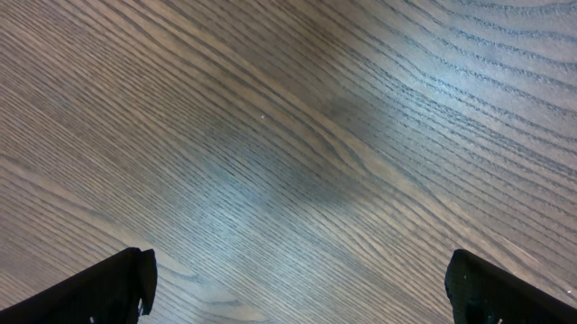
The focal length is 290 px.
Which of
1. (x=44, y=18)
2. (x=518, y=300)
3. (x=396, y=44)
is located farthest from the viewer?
(x=44, y=18)

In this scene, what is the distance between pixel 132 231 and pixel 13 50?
0.148 meters

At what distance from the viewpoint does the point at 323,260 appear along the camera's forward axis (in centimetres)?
21.3

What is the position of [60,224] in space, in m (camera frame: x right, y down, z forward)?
(-0.188, 0.051, 0.238)

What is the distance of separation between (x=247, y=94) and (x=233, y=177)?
0.058 meters

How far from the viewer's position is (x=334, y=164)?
19.0 cm

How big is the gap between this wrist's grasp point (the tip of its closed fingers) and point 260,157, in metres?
0.108

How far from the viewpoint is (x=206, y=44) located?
0.177 m

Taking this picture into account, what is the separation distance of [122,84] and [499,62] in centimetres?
22.9

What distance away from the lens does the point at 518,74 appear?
0.521 ft

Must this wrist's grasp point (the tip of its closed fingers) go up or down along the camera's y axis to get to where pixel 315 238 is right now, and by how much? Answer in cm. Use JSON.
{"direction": "down", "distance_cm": 2.1}

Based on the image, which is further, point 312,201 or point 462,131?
point 312,201

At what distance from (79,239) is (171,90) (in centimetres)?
15.7

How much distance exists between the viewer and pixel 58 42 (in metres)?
0.190

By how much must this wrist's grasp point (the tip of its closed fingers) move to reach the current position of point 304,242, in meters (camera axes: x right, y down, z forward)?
(0.011, 0.024, 0.116)

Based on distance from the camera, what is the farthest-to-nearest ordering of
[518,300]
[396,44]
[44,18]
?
[44,18] → [396,44] → [518,300]

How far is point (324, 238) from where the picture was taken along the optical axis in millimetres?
208

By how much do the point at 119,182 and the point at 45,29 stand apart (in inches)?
4.34

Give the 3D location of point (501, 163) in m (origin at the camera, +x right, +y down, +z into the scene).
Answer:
(0.128, 0.000, 0.175)

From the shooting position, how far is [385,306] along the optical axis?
21.9cm

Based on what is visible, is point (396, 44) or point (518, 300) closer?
point (518, 300)

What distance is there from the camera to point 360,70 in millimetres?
170

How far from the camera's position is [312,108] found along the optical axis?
0.180m

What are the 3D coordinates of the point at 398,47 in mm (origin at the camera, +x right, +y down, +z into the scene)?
(61, -65, 163)

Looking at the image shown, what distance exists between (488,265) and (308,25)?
144 millimetres

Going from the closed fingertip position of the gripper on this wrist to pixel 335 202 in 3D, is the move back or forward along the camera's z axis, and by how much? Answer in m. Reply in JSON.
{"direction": "forward", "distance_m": 0.103}

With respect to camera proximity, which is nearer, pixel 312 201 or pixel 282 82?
pixel 282 82
